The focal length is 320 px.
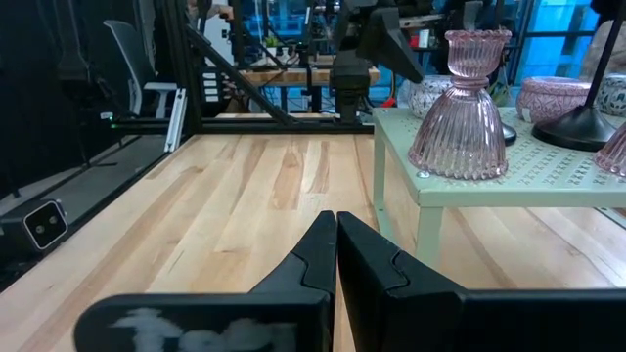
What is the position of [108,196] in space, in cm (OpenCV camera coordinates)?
(-31.0, 3.2, 47.9)

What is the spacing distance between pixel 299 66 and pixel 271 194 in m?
1.447

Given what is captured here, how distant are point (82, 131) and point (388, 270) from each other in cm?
334.2

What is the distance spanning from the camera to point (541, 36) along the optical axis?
4.559m

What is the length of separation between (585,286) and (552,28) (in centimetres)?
566.9

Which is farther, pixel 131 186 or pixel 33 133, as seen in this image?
pixel 33 133

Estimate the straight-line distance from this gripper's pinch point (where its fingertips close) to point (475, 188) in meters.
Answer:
0.130

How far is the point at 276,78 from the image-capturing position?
69.58 inches

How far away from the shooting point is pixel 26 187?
2.334m

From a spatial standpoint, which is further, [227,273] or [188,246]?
[188,246]

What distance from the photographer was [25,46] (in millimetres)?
2235

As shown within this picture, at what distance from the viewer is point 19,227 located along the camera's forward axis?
0.328 meters

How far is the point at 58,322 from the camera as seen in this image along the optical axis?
0.901ft

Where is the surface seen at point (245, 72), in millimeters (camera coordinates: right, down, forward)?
(-374, -568, 1772)

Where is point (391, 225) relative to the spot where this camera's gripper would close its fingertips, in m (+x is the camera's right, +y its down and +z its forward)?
(0.090, 0.045, 0.292)

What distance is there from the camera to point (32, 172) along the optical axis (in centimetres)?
235.6

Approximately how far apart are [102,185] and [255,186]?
2.411 metres

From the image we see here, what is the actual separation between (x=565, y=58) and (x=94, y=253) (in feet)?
19.508

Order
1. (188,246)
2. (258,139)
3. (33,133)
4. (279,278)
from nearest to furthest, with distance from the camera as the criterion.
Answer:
(279,278) < (188,246) < (258,139) < (33,133)

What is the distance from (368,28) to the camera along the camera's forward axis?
1.102ft

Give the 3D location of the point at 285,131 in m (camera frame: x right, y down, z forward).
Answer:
(-0.063, -0.101, 0.744)

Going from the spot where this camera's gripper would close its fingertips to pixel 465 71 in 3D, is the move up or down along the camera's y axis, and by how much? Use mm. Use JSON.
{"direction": "up", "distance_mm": 86}

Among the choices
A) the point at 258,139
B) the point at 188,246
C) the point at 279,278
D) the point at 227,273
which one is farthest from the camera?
the point at 258,139

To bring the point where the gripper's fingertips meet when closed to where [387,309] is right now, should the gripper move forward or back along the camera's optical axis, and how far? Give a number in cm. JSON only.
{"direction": "back", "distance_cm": 5.1}

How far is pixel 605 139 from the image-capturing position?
0.252 meters

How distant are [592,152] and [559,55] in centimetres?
568.6

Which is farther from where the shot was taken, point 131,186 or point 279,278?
point 131,186
